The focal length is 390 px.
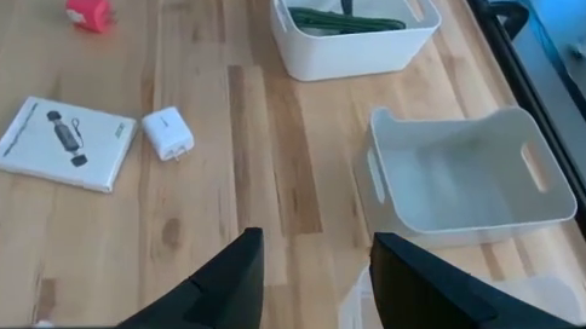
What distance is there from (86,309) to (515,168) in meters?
0.470

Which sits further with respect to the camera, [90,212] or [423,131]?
[423,131]

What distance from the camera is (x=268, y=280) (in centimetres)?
37.6

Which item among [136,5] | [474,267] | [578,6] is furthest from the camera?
[578,6]

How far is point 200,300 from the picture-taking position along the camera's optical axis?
65mm

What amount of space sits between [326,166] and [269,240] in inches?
4.41

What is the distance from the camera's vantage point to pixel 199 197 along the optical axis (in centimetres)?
40.4

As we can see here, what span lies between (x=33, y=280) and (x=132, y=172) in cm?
13.1

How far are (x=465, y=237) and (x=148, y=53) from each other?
0.418 m

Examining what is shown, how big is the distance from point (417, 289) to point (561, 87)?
2.405m

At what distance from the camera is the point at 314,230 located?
16.18 inches

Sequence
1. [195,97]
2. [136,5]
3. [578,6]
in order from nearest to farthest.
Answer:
[195,97] < [136,5] < [578,6]

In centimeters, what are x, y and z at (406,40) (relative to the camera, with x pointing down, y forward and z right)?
(-15.3, 49.1, 14.0)

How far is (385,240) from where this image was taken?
9.7 centimetres

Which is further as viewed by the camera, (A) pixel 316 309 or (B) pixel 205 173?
(B) pixel 205 173

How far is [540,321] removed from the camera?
58mm

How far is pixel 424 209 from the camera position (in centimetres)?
44.6

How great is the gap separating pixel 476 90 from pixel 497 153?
12.8cm

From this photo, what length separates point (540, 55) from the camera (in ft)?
6.988

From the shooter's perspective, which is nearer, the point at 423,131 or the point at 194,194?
the point at 194,194

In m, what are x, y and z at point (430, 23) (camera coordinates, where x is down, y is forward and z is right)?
(-0.178, 0.502, 0.173)

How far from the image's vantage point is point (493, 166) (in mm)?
484

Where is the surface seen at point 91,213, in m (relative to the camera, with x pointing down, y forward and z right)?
(0.048, 0.374, -0.196)
